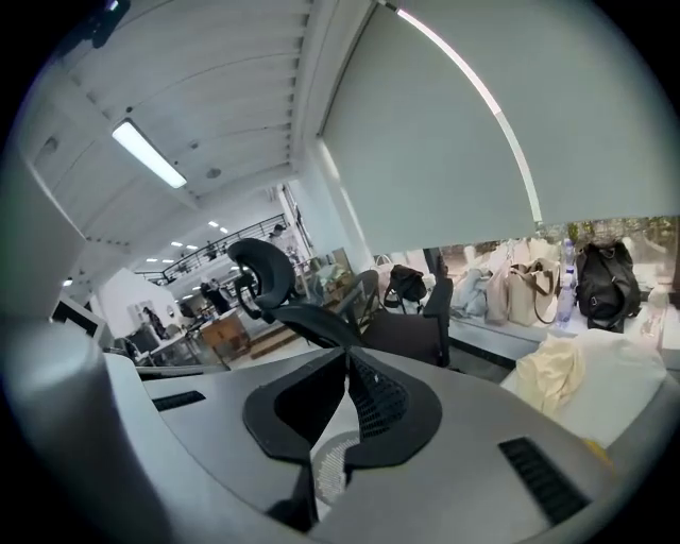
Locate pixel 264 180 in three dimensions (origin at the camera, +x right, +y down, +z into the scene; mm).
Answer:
(-1536, -1680, 2489)

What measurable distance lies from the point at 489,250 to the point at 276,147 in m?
3.107

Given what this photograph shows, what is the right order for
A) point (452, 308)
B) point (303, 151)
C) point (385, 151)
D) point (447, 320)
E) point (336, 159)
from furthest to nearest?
point (303, 151) → point (336, 159) → point (385, 151) → point (452, 308) → point (447, 320)

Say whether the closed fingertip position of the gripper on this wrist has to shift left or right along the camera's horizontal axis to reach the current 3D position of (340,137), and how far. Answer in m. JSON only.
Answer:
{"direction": "left", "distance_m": 0.084}

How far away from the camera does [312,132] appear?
171.5 centimetres

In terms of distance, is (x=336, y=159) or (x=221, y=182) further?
(x=221, y=182)

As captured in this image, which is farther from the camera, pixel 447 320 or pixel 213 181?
pixel 213 181

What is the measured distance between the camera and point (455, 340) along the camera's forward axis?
1.023 meters

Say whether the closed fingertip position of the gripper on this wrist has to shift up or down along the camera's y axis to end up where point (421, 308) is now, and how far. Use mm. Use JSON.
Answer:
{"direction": "down", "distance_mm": 240}

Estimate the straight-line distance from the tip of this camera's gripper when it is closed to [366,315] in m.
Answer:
1.309

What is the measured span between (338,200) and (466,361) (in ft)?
6.929

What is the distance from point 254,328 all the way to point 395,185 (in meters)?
3.248

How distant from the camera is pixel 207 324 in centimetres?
204.7

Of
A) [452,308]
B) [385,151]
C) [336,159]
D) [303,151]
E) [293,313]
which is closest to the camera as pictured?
[293,313]

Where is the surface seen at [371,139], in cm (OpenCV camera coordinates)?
(19.5, -114.4, 114.7)

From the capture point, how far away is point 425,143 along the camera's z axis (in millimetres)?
786

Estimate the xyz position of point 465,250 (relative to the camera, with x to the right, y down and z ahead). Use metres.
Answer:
(1.111, -0.211, 1.323)

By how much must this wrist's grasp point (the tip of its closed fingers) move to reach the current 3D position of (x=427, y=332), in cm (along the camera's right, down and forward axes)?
(41.2, 25.3, 64.4)

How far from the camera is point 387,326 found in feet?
3.128

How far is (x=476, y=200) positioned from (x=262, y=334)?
3.110 meters

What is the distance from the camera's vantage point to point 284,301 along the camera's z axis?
32.8 cm

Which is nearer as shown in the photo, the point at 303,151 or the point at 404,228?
the point at 404,228

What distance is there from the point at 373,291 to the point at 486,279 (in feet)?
2.787

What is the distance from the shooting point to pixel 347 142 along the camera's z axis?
4.692 ft

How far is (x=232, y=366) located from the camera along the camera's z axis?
6.739 feet

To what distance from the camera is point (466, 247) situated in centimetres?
131.5

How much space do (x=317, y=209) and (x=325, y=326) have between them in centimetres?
263.1
